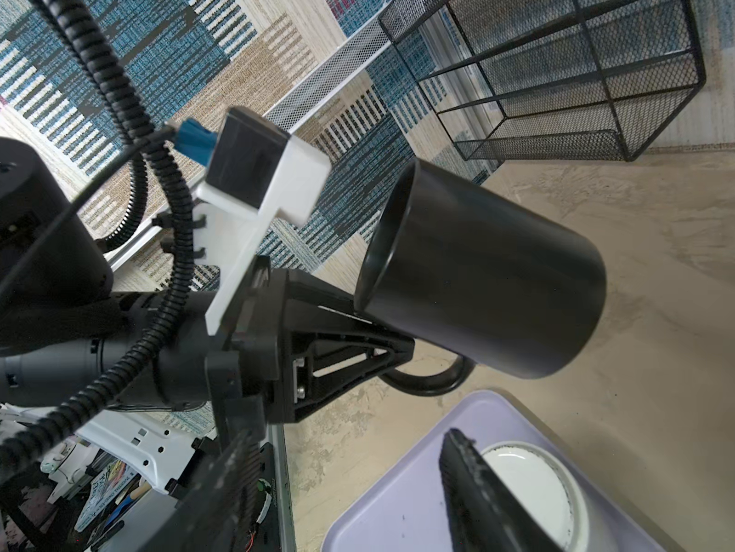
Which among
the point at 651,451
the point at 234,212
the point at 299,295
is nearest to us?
the point at 234,212

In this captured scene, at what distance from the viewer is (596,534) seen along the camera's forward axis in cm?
20.5

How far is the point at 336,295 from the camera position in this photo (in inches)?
7.31

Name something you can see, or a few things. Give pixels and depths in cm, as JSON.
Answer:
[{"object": "black mug", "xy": [486, 277], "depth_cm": 13.5}]

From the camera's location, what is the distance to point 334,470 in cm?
43.4

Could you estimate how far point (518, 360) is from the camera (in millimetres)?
154

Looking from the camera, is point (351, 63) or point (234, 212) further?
point (351, 63)

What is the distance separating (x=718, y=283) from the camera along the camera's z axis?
12.31 inches

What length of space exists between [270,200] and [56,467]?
4.700 ft

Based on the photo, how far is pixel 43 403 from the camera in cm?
14.1

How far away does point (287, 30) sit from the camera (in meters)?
0.575

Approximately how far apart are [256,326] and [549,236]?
0.138 meters

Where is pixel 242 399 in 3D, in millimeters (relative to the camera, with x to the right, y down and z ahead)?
(-54, 49, 130)

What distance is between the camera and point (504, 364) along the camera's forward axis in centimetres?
15.9

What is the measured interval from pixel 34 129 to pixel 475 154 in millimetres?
785

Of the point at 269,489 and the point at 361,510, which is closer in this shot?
the point at 361,510

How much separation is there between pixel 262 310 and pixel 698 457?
32.9cm

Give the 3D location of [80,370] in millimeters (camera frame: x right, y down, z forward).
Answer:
(-135, 41, 138)
